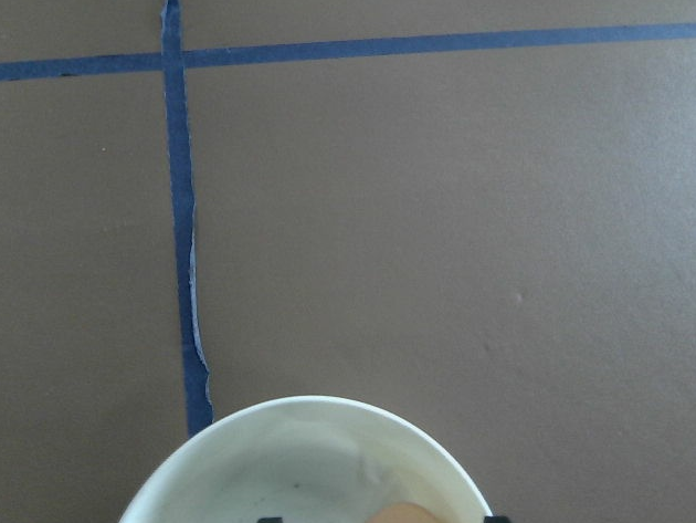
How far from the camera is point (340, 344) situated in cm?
22.1

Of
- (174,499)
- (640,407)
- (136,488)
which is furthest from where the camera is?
(640,407)

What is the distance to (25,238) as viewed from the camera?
219 millimetres

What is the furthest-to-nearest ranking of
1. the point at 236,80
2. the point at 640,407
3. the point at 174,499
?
the point at 236,80 > the point at 640,407 > the point at 174,499

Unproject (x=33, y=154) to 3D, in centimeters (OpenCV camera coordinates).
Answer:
(-14.1, -4.8, 22.9)

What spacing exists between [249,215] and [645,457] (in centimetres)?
20.4

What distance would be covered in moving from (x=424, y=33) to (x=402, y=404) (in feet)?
0.624

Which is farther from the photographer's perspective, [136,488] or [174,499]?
[136,488]

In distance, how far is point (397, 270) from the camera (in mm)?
233

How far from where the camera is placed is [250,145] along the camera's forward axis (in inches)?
9.57

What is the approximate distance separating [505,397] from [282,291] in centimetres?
10.7

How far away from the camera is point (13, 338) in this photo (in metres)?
0.208

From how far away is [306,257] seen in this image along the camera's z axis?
0.230m

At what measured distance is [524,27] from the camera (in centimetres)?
28.2

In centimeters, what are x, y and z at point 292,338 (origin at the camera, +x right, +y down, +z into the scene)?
(-2.4, 3.3, 21.9)

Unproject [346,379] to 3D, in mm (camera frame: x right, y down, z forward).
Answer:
(-1, 50, 217)

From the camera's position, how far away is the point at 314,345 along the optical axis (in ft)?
0.720

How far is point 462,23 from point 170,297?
20.7 centimetres

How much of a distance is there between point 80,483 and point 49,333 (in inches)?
2.40

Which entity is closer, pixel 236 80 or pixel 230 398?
pixel 230 398

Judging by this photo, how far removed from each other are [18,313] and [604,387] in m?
0.253

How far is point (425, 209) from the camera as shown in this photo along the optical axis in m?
0.243
